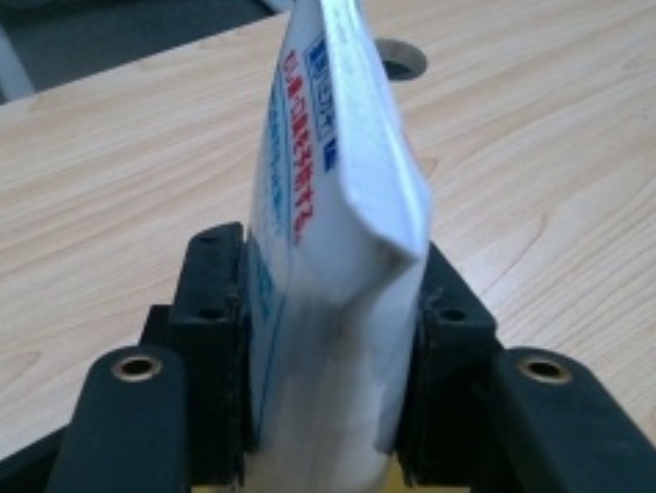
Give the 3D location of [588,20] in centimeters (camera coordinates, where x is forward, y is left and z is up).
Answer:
(46.3, -18.7, 16.4)

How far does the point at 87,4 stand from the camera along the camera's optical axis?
5.192ft

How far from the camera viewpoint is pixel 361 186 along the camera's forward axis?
0.221ft

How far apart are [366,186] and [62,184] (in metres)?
0.278

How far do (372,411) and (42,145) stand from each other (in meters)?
0.303

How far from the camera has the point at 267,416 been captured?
0.080m

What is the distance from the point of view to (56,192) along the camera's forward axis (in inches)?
11.76

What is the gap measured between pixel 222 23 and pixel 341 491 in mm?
1653

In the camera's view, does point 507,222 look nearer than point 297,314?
No

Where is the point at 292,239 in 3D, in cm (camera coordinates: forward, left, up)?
(7.3, 0.5, 0.1)

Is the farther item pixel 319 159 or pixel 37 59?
pixel 37 59

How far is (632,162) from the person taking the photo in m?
0.365

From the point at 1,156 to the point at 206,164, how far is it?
114mm

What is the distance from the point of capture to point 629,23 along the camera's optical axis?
0.466 metres

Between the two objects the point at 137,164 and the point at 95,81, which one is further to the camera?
the point at 95,81

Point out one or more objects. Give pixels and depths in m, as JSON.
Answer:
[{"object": "white tube", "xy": [333, 186], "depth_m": 0.069}]

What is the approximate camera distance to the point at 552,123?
1.246 feet

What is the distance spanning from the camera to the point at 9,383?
231 mm
